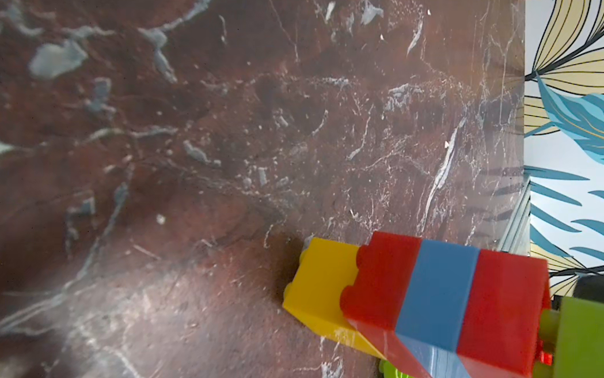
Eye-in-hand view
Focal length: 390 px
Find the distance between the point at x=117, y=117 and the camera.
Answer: Approximately 4.4 inches.
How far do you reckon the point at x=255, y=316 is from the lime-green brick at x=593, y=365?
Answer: They're about 4.5 inches apart.
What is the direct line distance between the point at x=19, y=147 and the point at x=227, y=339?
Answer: Roughly 3.5 inches in a straight line.
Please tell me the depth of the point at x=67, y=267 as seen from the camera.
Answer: Its depth is about 4.2 inches.
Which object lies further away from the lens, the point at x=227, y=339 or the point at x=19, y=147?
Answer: Probably the point at x=227, y=339.
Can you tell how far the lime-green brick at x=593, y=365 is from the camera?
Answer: Its depth is about 4.0 inches.
